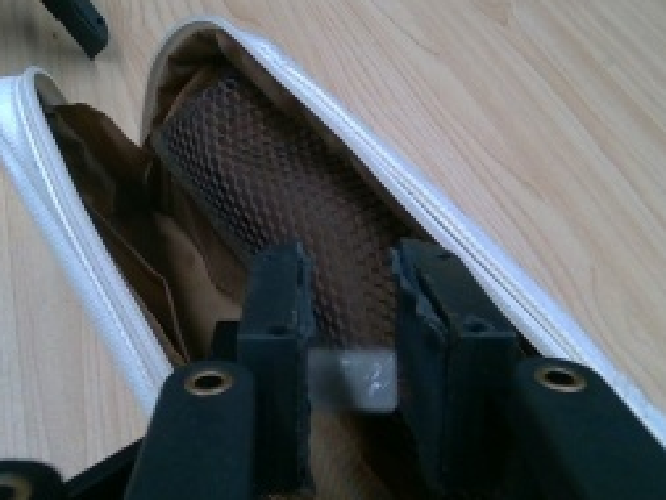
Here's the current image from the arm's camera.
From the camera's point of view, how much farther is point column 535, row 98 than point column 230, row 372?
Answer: 26.9 cm
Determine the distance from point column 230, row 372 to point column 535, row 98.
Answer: 31.5 cm
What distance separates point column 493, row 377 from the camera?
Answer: 7.2 cm
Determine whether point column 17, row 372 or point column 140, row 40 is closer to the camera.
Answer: Point column 17, row 372
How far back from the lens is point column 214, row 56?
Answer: 18.4 cm
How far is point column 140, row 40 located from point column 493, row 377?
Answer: 30.6 cm
